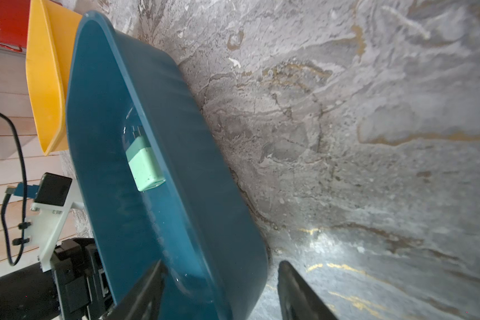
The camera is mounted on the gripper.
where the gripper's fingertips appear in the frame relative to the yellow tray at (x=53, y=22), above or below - below
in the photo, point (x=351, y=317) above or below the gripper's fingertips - below
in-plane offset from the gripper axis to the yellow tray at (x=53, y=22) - left 20.4 centimetres, up 13.1 centimetres
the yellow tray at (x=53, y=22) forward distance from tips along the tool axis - 20.8 centimetres
